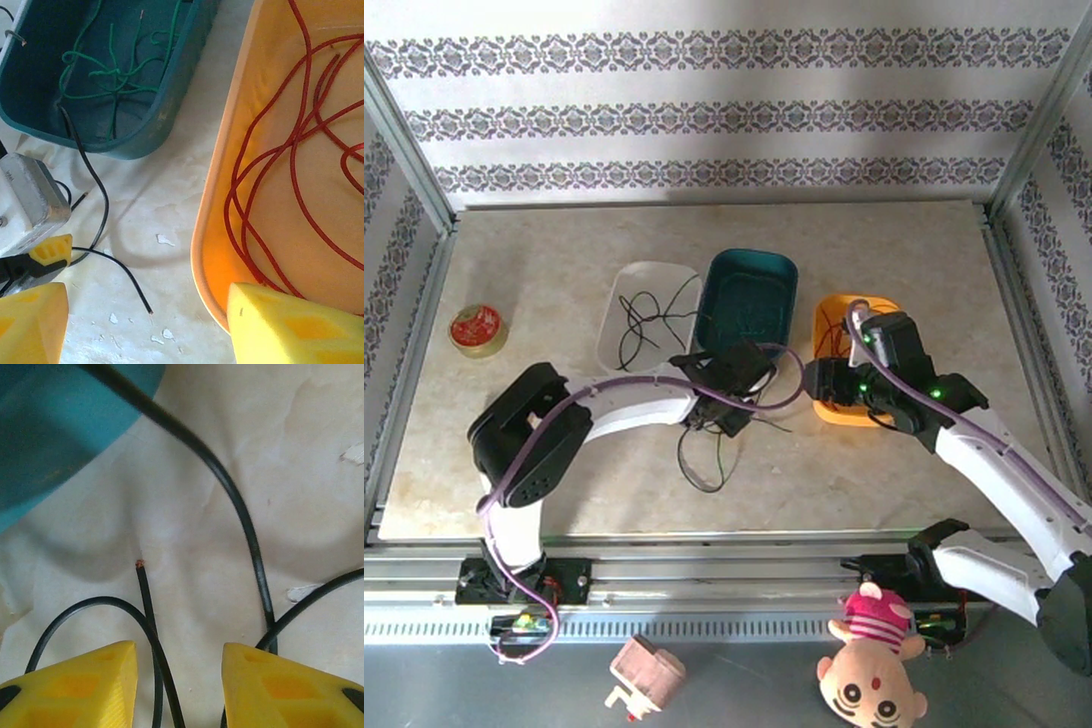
the orange tray at x=221, y=190 from gripper fingertips	110 millimetres
